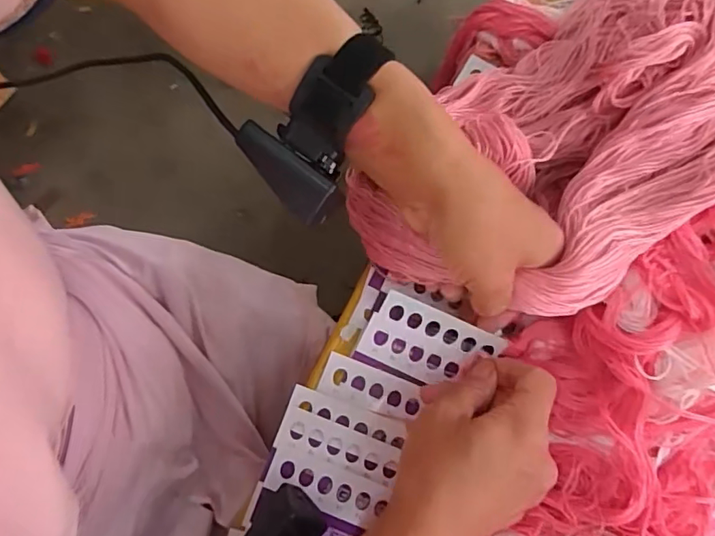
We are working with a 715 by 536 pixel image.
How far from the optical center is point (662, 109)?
13.25 inches

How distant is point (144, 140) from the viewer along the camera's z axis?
1063mm

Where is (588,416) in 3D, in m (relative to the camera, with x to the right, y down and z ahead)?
(0.138, 0.090, 0.324)

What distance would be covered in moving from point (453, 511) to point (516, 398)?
0.076 meters

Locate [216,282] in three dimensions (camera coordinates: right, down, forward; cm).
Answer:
(-12.9, 1.4, 45.8)

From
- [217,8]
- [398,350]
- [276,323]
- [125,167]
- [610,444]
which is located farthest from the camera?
[125,167]

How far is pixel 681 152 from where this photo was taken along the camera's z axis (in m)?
0.335

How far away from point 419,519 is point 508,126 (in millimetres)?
241

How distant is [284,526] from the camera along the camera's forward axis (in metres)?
0.285

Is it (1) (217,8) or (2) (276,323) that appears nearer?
(1) (217,8)

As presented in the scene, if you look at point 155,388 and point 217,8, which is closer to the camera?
point 217,8

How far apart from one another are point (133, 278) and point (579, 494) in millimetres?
362

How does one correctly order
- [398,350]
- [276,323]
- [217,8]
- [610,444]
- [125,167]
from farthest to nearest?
1. [125,167]
2. [276,323]
3. [398,350]
4. [610,444]
5. [217,8]

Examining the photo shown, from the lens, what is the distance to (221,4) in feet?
0.847

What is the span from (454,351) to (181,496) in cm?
26.0

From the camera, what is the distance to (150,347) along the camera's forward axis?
1.272 ft

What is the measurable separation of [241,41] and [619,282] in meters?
0.257

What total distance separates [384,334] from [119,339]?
0.627 ft

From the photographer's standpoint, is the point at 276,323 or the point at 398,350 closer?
the point at 398,350

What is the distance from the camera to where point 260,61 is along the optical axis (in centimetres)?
26.7

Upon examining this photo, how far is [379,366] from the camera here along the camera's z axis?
14.30 inches

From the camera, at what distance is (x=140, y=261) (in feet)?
1.426

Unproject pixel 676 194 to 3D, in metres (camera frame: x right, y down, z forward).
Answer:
(0.187, -0.043, 0.327)
